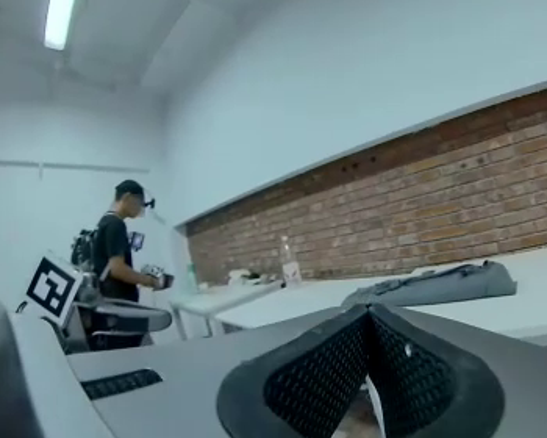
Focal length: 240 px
depth to the point at column 399, row 132 = 912 millimetres
the point at column 238, row 193 or the point at column 208, row 57 farther away = the point at column 208, row 57
3D dist the point at column 505, row 129 to the point at column 208, row 57 = 2697 millimetres
lens-to-point at column 450, row 204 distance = 856 millimetres
